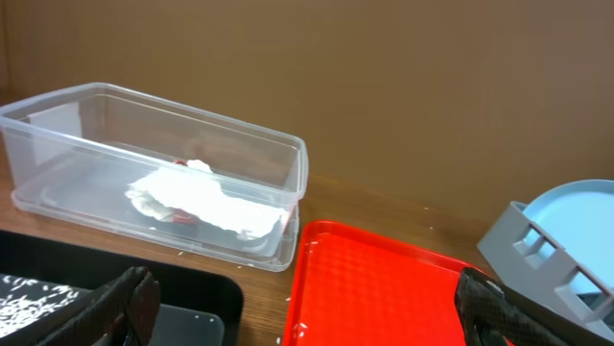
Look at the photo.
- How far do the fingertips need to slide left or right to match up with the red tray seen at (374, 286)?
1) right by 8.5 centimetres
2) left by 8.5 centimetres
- 1) right by 8.5 centimetres
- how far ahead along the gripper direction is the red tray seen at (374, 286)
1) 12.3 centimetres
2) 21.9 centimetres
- 2) 21.9 centimetres
